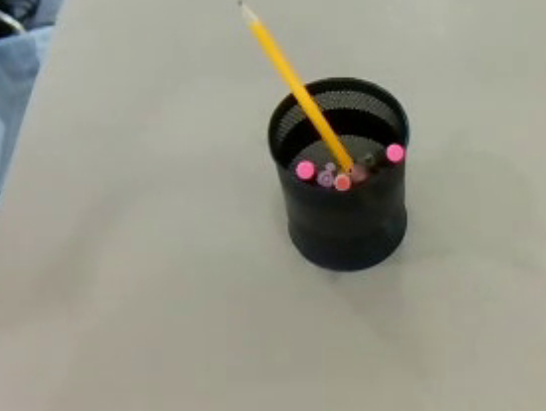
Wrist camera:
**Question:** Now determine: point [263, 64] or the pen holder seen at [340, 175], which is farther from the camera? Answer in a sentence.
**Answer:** Comparing how far point [263, 64] and the pen holder seen at [340, 175] are from the camera, the farther is point [263, 64].

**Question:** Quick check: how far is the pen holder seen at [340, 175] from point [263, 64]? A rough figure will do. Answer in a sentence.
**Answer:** The Euclidean distance from the pen holder seen at [340, 175] to point [263, 64] measures 226 mm.

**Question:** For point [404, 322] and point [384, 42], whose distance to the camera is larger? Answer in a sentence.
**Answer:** Of the two, point [404, 322] and point [384, 42], the farther is point [384, 42].

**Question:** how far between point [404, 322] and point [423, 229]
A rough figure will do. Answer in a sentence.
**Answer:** The vector from point [404, 322] to point [423, 229] has a length of 70 mm.

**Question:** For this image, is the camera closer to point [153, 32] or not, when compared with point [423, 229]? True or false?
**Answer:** False

